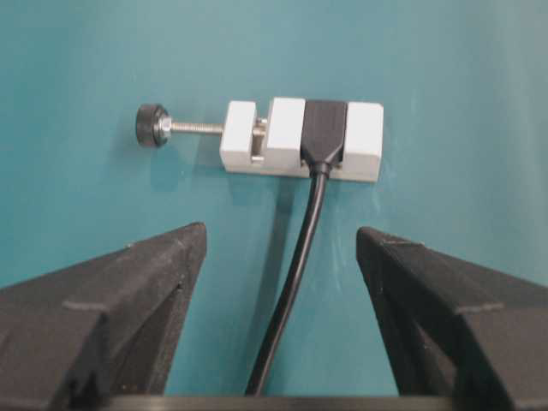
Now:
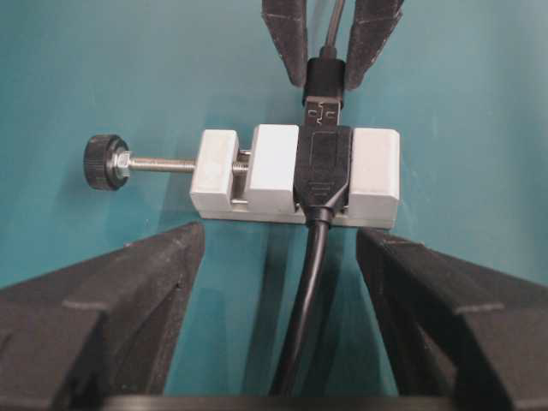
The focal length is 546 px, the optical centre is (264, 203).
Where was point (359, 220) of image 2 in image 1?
[350, 174]
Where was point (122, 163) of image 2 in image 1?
[165, 126]
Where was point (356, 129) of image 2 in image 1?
[350, 103]
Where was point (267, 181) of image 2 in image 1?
[280, 141]
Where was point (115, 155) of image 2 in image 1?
[160, 120]
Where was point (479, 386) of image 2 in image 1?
on the gripper
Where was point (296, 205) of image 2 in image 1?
[302, 161]
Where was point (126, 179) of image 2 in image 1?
[167, 139]
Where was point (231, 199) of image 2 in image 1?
[251, 156]
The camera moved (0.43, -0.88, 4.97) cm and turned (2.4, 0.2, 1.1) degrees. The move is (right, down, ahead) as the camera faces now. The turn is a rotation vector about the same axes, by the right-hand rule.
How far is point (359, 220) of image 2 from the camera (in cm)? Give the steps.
Match in image 1: (350, 174)
Lens distortion: small
Corrected for the turn = (350, 174) rotated by (-2.4, -0.2, -1.1) degrees = (348, 195)
Disparity in y = 195 − 220 = -25 px
Pixels from centre = 195 − 203 = -8 px
Depth = (focal length × move down − pixels from centre × move ahead) ÷ disparity = (546 × (-0.88) − (-8) × 4.97) ÷ (-25) = (-480.48 − (-39.76)) ÷ (-25) = -440.72 ÷ (-25) = 17.6 cm
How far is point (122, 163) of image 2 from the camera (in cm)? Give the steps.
Match in image 1: (165, 126)
Lens distortion: small
Corrected for the turn = (165, 126) rotated by (-2.4, -0.2, -1.1) degrees = (162, 151)
Disparity in x = 162 − 122 = 40 px
Pixels from centre = 162 − 264 = -102 px
Depth = (focal length × move right − pixels from centre × move ahead) ÷ disparity = (546 × 0.43 − (-102) × 4.97) ÷ 40 = (234.78 − (-506.94)) ÷ 40 = 741.72 ÷ 40 = 18.5 cm
